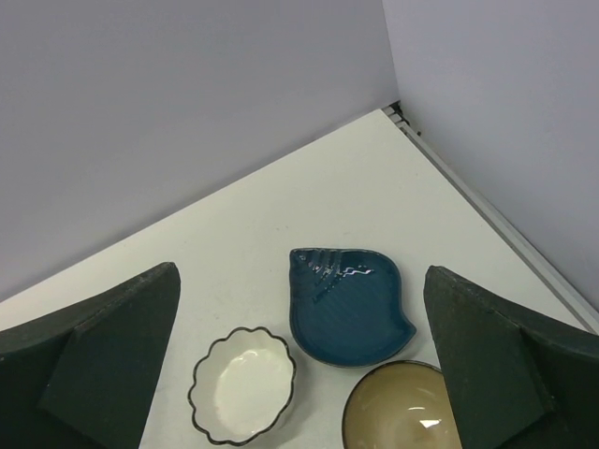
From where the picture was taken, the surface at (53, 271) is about 815 millimeters away.
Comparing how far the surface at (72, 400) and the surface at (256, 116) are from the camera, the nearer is the surface at (72, 400).
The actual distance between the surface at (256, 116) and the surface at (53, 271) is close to 511 millimeters.
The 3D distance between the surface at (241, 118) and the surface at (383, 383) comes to 501 millimeters.
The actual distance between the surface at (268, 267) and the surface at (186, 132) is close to 277 millimeters.
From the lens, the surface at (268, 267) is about 641 millimeters away.
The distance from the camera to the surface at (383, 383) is 424 millimeters.
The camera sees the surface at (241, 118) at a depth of 721 millimeters.
